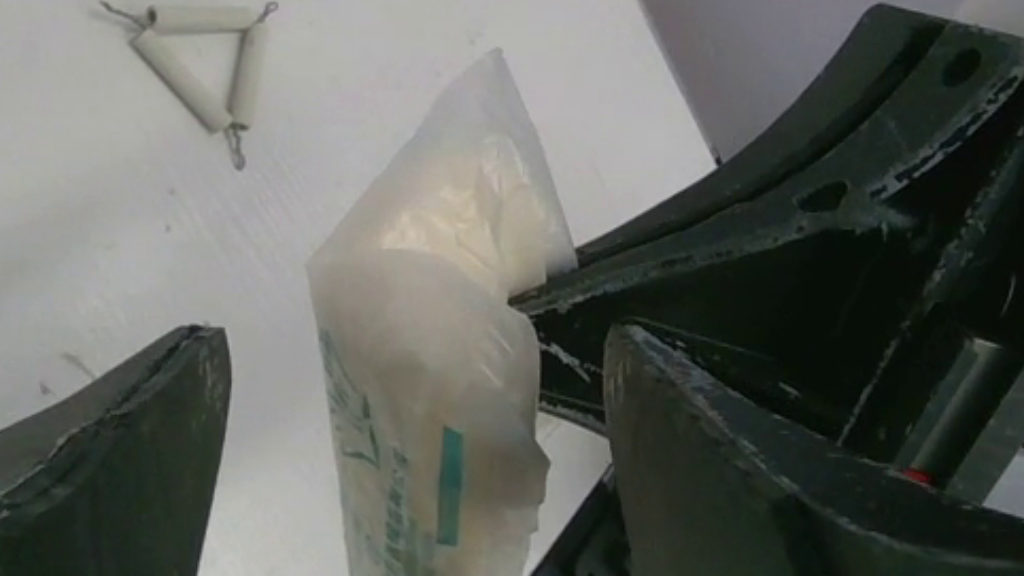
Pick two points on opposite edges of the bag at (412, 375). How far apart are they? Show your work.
Real span ≈ 3.6 cm
Opposite edges: (325, 365), (535, 390)
Apparent span = √((535 − 325)² + (390 − 365)²) = 211 px
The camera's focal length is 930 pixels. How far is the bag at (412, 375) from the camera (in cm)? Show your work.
Distance from the camera = focal length × real span ÷ apparent span = 930 × 3.6 ÷ 211 = 15.9 cm
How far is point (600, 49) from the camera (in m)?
0.634
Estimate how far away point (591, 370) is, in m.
0.193
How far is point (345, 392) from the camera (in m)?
0.153
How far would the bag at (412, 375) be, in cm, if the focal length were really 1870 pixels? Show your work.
Distance from the camera = focal length × real span ÷ apparent span = 1870 × 3.6 ÷ 211 = 31.9 cm
